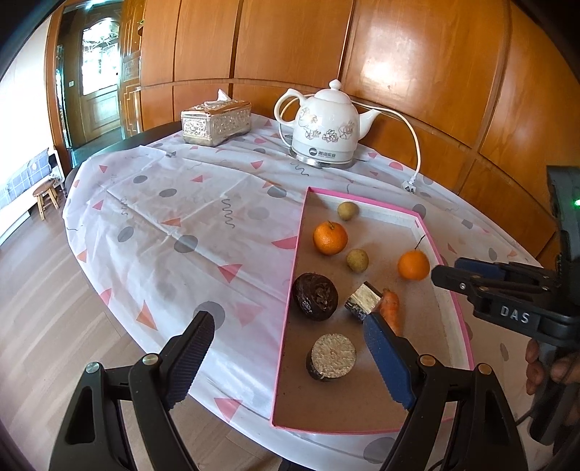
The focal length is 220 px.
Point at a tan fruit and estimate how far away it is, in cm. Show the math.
Location: (357, 259)
Edge pixels: (349, 251), (366, 268)
Size in pixels = sqrt((366 - 349)^2 + (268 - 251)^2) = 24 px
True size: about 2.7 cm
Depth = focal length * true size / size in pixels = 220 * 2.7 / 24 = 24.8 cm
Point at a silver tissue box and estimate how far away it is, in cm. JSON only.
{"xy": [208, 123], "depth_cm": 44.1}
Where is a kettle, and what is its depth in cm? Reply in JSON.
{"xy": [329, 126], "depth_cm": 39.2}
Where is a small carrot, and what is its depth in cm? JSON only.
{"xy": [389, 301], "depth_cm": 20.0}
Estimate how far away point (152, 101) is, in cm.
81.2
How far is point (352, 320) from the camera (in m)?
0.203
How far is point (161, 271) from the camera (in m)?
0.216
